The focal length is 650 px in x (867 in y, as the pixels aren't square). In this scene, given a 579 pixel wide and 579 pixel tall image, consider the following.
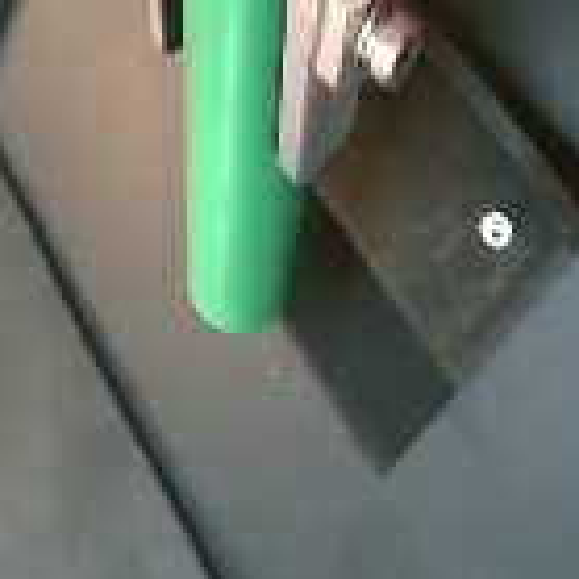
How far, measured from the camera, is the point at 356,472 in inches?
11.72

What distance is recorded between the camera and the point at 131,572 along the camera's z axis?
1.089 ft

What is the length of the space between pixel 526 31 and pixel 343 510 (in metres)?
0.170

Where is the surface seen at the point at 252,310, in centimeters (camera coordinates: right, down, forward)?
(-1.1, 0.4, 18.3)

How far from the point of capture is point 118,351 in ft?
1.186

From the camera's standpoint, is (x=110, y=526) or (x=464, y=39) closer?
(x=464, y=39)

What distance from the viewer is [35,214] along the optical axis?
0.382 meters

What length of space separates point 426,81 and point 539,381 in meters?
0.094

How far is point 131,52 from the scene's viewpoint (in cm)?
32.9

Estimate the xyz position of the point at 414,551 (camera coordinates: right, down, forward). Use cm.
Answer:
(5.1, 8.2, 28.9)

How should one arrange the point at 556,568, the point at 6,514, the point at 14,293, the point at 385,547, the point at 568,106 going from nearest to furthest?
1. the point at 568,106
2. the point at 556,568
3. the point at 385,547
4. the point at 6,514
5. the point at 14,293

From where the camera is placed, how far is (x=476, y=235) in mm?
251

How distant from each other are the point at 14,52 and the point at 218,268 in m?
0.272

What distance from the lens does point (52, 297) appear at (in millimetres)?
366

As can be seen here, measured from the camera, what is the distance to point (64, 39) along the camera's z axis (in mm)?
352

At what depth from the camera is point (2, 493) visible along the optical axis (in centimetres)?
33.5

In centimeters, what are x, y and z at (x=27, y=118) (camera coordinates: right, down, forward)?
(-16.0, -7.8, 37.6)

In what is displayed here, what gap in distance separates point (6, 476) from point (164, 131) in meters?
0.161

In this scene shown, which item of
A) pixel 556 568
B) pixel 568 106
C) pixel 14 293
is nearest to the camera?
pixel 568 106

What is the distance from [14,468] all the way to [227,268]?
0.742 feet

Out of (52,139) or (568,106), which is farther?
(52,139)

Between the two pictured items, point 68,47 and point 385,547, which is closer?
point 385,547

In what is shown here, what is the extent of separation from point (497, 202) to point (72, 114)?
0.233 meters
